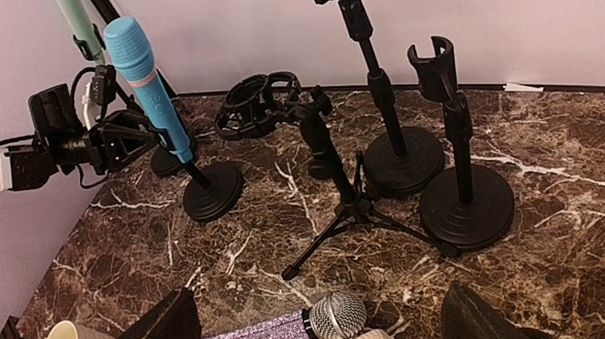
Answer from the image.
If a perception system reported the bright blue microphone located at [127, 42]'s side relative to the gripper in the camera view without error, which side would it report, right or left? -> Left
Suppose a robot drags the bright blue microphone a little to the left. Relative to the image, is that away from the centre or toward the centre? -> Away from the centre
